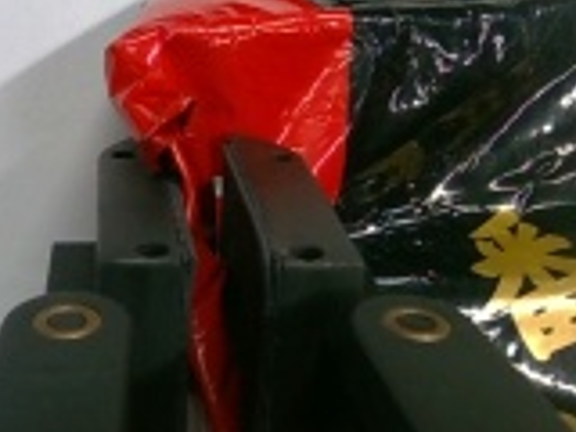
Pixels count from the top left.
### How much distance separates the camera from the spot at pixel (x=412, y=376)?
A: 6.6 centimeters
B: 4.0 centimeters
A

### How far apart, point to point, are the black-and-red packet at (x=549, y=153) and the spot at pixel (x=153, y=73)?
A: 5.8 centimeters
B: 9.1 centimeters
A

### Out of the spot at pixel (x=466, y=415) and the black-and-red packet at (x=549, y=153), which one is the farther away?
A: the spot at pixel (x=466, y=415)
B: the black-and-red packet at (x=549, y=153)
B

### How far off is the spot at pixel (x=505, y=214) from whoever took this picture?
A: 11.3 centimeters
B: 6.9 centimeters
A

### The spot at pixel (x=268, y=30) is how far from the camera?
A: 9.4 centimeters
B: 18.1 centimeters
A

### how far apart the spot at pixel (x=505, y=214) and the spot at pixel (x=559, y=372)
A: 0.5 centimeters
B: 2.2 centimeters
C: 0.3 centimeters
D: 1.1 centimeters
B

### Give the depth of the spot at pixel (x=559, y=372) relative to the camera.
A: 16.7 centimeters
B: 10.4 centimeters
B

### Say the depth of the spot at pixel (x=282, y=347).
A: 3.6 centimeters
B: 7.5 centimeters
B

